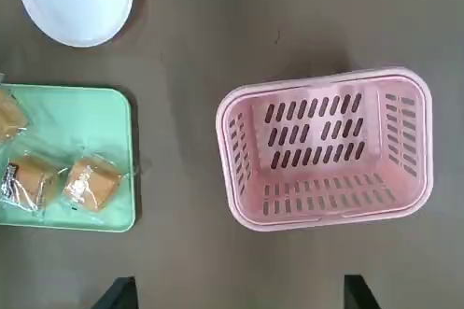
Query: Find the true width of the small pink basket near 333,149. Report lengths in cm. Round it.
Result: Roughly 27cm.
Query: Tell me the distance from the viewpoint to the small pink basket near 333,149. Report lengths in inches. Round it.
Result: Roughly 25in.
